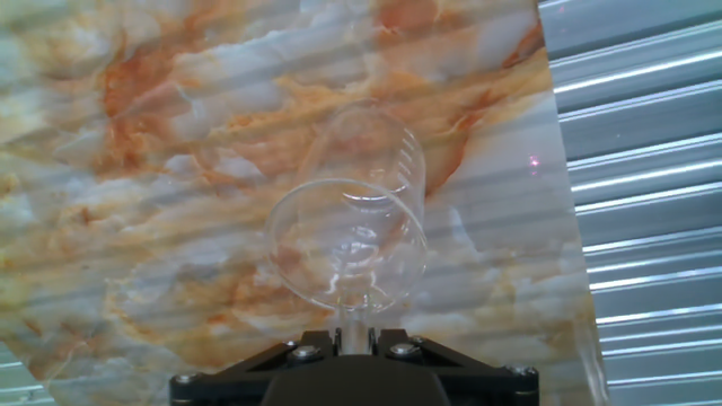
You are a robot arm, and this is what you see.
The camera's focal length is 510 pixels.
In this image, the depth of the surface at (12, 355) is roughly 57 centimetres.
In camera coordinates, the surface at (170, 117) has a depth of 40 centimetres.
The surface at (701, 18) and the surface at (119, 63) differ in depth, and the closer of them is the surface at (701, 18).
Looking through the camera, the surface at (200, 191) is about 43 centimetres away.
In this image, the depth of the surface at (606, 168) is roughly 37 centimetres.
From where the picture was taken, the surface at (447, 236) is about 42 centimetres away.
